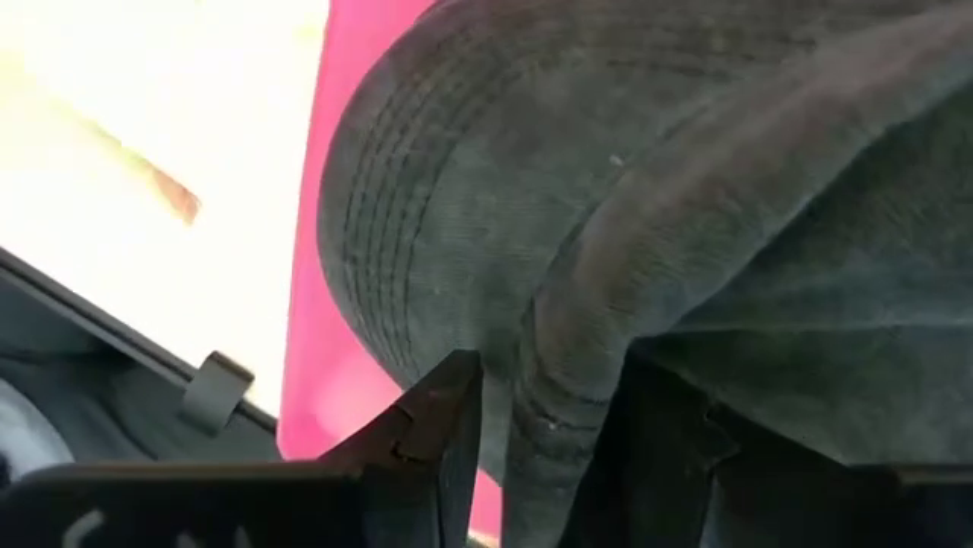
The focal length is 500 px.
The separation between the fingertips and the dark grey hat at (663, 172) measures 1.9 inches.
